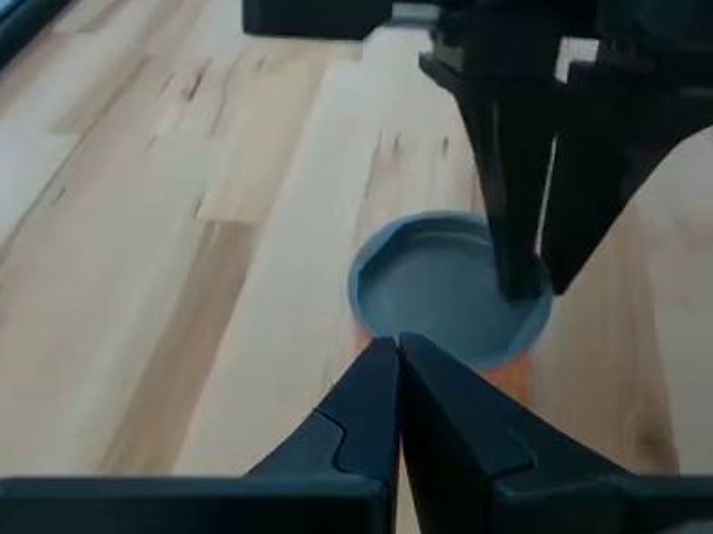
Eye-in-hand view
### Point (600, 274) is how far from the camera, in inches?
10.3 in.

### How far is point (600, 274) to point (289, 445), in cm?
Looks like 22.8 cm.

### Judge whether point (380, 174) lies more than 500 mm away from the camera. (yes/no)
no

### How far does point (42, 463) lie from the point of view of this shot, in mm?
Point (42, 463) sits about 218 mm away.

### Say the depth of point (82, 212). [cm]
30.4 cm, roughly.

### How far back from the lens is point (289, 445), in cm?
It's roughly 6.6 cm from the lens.

